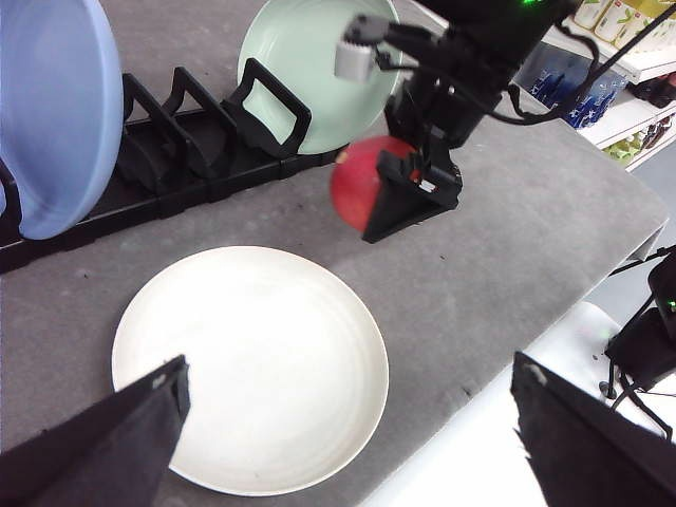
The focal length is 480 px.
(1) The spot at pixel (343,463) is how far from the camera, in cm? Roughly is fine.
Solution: 34 centimetres
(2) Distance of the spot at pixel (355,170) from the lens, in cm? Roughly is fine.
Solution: 38 centimetres
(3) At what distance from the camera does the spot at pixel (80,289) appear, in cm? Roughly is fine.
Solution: 37 centimetres
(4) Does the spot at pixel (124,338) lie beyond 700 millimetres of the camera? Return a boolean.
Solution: false
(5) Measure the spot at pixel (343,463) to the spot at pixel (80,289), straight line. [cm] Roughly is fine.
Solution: 24 centimetres
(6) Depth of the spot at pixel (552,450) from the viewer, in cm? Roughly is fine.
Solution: 10 centimetres
